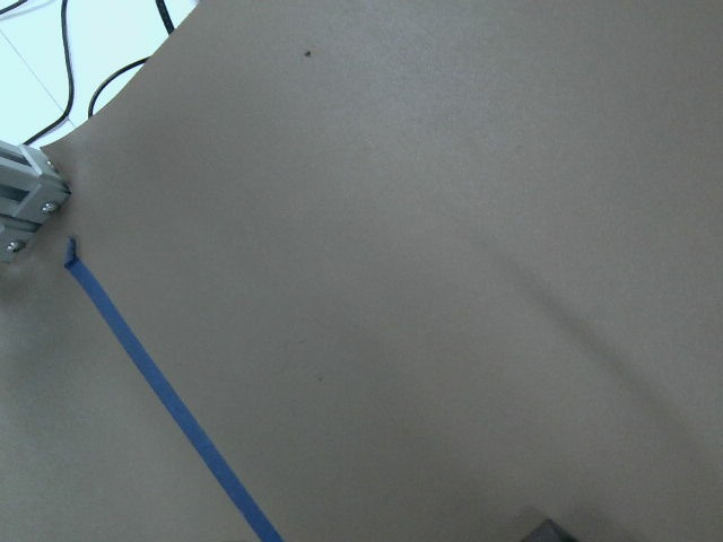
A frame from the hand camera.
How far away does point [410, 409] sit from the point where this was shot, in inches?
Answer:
Its depth is about 10.1 in.
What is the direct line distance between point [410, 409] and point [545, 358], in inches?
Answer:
They're about 2.7 in apart.
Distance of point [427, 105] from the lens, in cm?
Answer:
27.3 cm or so.
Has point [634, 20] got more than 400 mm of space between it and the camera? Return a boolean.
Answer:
False
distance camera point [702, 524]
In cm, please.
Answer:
It's roughly 21.7 cm from the lens.
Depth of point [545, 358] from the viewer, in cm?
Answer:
The depth is 24.3 cm.
